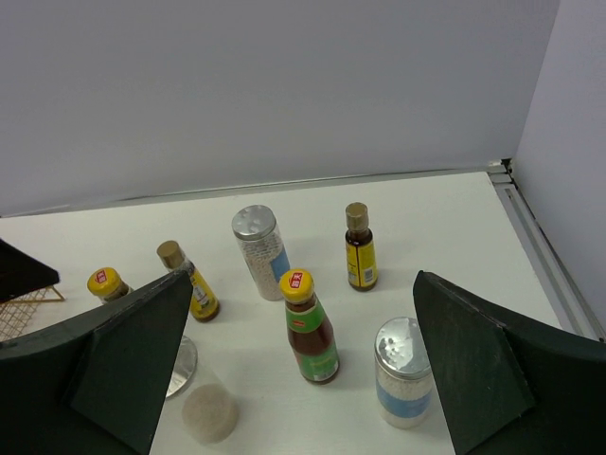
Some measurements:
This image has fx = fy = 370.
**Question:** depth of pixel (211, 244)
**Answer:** about 26.8 inches

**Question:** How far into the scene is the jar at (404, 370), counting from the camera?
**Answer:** about 13.0 inches

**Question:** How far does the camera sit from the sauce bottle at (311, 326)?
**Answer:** about 15.1 inches

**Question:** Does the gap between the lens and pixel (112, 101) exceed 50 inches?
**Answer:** no

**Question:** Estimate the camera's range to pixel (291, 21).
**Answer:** about 21.9 inches

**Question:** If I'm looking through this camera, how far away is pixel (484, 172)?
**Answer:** about 27.2 inches

